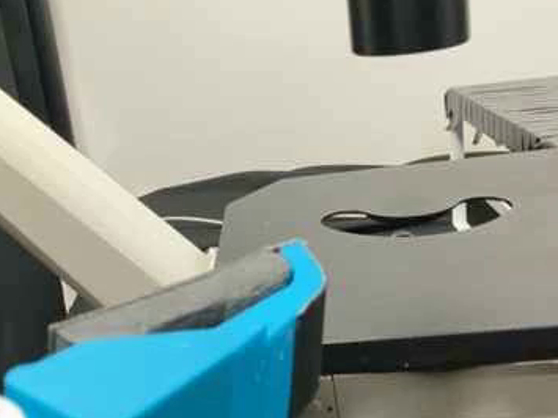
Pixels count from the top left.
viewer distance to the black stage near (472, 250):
29 centimeters
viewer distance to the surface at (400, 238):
31 centimeters
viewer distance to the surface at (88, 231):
28 centimeters
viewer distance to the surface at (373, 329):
24 centimeters
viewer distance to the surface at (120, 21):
90 centimeters
